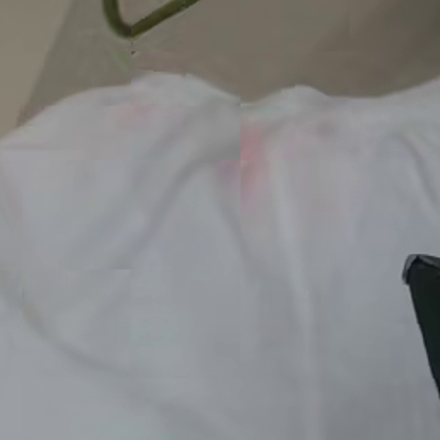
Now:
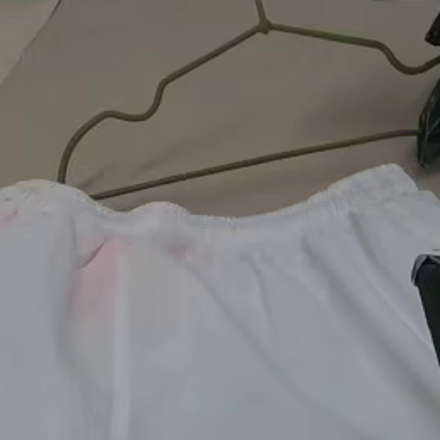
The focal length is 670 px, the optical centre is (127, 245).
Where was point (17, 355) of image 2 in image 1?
[179, 255]
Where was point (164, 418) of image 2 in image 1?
[345, 307]
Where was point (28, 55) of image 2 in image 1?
out of view
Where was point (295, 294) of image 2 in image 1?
out of view
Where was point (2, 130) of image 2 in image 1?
[98, 25]
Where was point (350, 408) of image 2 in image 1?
out of view
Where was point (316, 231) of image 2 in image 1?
out of view
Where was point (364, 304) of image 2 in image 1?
out of view
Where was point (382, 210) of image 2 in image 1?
out of view
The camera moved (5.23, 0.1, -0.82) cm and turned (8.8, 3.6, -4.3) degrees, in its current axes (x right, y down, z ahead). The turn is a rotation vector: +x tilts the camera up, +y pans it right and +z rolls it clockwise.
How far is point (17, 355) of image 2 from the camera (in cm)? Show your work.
Match in image 1: (179, 255)
Lens distortion: small
Corrected for the turn = (179, 255) rotated by (-8.8, -3.6, 4.3) degrees = (132, 361)
Disparity in x = 132 − 17 = 115 px
Pixels from centre = 132 − 127 = 5 px
Depth = (focal length × move right − pixels from centre × move ahead) / disparity = (670 × 5.23 − 5 × (-0.82)) / 115 = (3504.1 − (-4.1)) / 115 = 3508.2 / 115 = 30.5 cm
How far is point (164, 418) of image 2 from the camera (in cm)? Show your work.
Match in image 1: (345, 307)
Lens distortion: small
Corrected for the turn = (345, 307) rotated by (-8.8, -3.6, 4.3) degrees = (296, 426)
Disparity in x = 296 − 164 = 132 px
Pixels from centre = 296 − 127 = 169 px
Depth = (focal length × move right − pixels from centre × move ahead) / disparity = (670 × 5.23 − 169 × (-0.82)) / 132 = (3504.1 − (-138.58)) / 132 = 3642.68 / 132 = 27.6 cm
